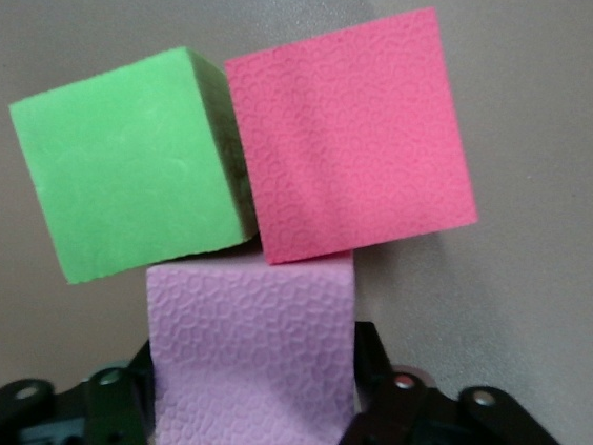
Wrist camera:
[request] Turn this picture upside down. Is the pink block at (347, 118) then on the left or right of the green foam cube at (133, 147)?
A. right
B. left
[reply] B
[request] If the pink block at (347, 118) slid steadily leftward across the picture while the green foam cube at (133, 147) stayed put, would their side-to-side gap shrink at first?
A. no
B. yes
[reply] B
